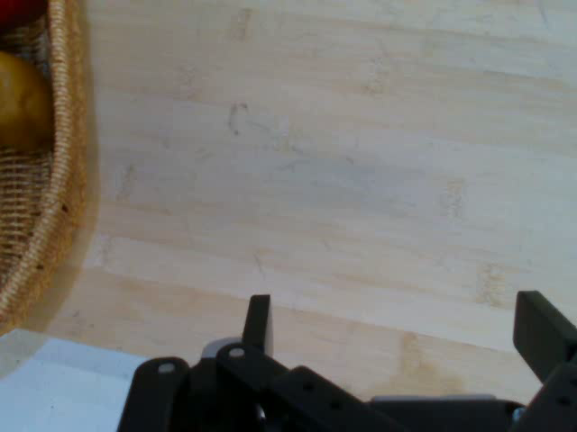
### Point to the basket.
(63, 180)

### Measure how far the spot at pixel (119, 28) and the spot at pixel (93, 46) are from each other.
~22 millimetres

### Find the depth of the wooden board near (361, 180).
~342 millimetres

